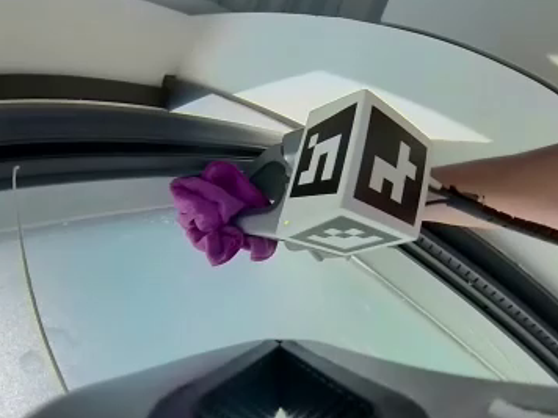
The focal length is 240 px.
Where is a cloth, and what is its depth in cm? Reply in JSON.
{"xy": [218, 212], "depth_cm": 22.8}
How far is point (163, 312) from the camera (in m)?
0.167
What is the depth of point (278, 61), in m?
0.477
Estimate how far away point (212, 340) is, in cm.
16.4
